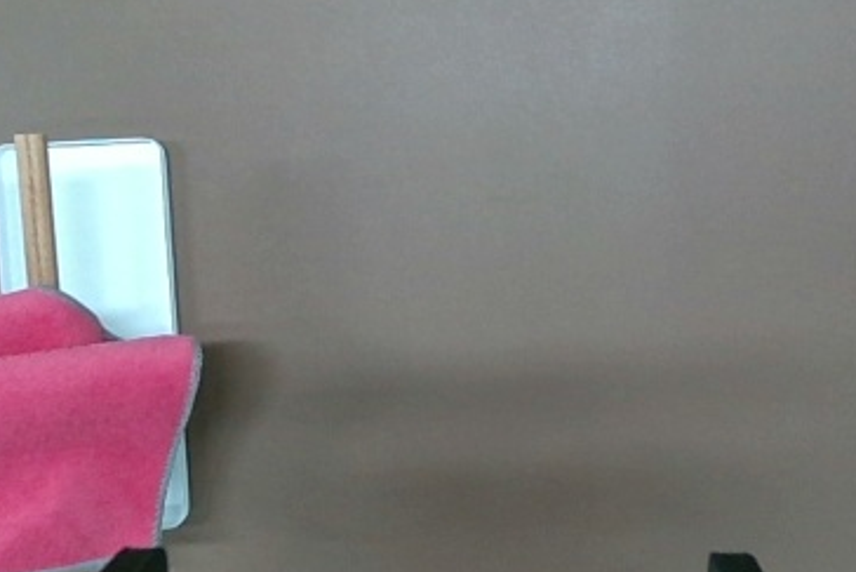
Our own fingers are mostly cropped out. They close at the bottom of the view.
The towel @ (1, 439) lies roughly thirty-six centimetres from the fingertips.
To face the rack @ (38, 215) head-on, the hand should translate twenty-two centimetres to the left and four centimetres up.
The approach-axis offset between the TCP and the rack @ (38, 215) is thirty centimetres.
